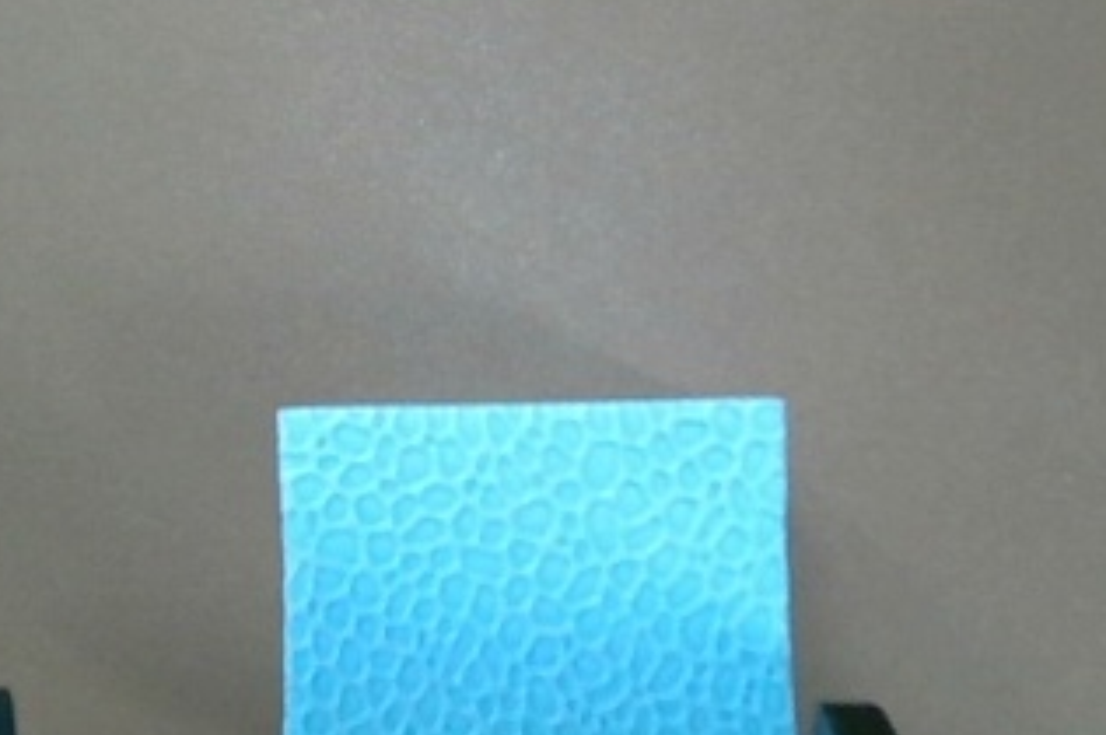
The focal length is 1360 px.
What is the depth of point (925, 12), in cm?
22.5
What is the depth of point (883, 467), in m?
0.212
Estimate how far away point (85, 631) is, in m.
0.212
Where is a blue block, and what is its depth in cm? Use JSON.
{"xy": [544, 670], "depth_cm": 15.6}
